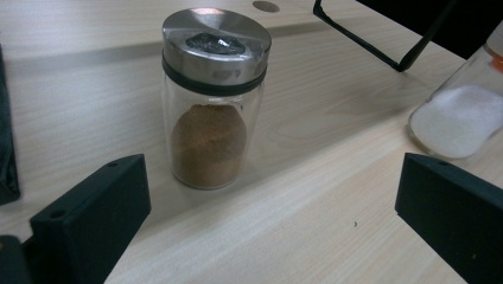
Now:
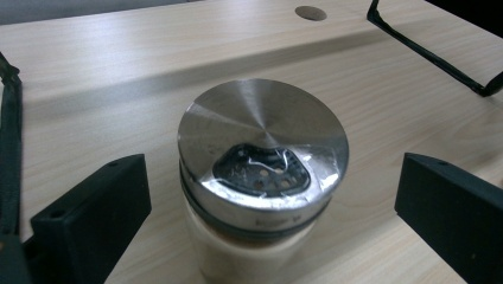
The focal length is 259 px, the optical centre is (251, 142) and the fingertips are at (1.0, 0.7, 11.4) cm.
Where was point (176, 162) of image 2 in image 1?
[154, 107]
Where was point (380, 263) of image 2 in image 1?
[315, 173]
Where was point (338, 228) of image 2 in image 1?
[284, 152]
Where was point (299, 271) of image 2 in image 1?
[253, 178]
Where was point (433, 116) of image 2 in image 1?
[361, 82]
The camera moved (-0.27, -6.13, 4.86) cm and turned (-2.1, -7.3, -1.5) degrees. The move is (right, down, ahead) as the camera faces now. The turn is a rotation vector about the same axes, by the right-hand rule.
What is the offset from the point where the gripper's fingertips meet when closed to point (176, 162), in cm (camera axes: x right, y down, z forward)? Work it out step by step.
Match in image 1: (154, 107)
Lens distortion: small
Corrected for the turn = (154, 107) rotated by (2.1, 7.3, 1.5) degrees = (191, 97)
Parallax in y = 97 - 162 = -65 px
Pixels from centre = 97 - 142 = -45 px
Depth = (focal length * move down - pixels from centre * move ahead) / parallax = (259 * (-6.13) - (-45) * 4.86) / (-65) = (-1587.67 - (-218.7)) / (-65) = -1368.97 / (-65) = 21.1 cm
Right of the camera = (x - centre x) * depth / focal length = (176 - 251) * 21.1 / 259 = -6.1 cm
Down from the camera = (y - centre y) * depth / focal length = (162 - 142) * 21.1 / 259 = 1.6 cm
From the fingertips = (right, down, depth) - fingertips = (-6.1, 1.6, 21.1) - (1.0, 0.7, 11.4) = (-7.1, 0.9, 9.7) cm
Between the fingers? no
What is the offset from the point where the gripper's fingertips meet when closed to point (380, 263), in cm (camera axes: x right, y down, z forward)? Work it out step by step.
Match in image 1: (315, 173)
Lens distortion: small
Corrected for the turn = (315, 173) rotated by (2.1, 7.3, 1.5) degrees = (350, 167)
Parallax in y = 167 - 263 = -96 px
Pixels from centre = 167 - 142 = 25 px
Depth = (focal length * move down - pixels from centre * move ahead) / parallax = (259 * (-6.13) - 25 * 4.86) / (-96) = (-1587.67 - 121.5) / (-96) = -1709.17 / (-96) = 17.8 cm
Right of the camera: about 9.0 cm
Down from the camera: about 8.4 cm
From the fingertips = (right, down, depth) - fingertips = (9.0, 8.4, 17.8) - (1.0, 0.7, 11.4) = (8.0, 7.7, 6.4) cm
Between the fingers? no
